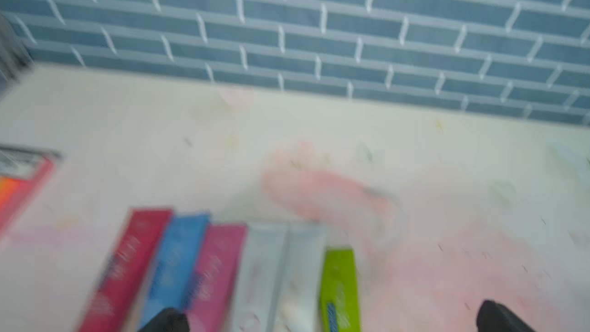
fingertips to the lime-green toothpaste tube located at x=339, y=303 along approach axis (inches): 5.2
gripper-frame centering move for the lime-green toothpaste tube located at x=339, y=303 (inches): right 0.3, then down 7.3
